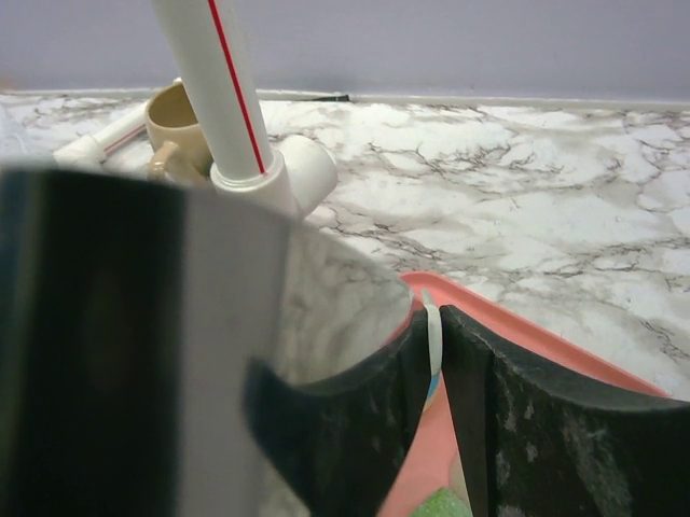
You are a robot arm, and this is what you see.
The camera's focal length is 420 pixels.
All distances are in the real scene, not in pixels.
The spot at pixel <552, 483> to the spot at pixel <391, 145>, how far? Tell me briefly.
I'd say 42.4 centimetres.
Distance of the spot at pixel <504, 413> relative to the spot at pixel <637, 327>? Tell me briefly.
Estimated: 28.3 centimetres.
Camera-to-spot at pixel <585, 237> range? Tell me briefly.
It's about 36.0 centimetres away.
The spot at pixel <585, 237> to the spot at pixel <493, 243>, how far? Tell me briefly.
Best guess: 7.9 centimetres.
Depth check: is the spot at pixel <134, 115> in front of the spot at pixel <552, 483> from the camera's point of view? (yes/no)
No.
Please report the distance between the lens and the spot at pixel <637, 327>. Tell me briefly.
Approximately 30.6 centimetres.
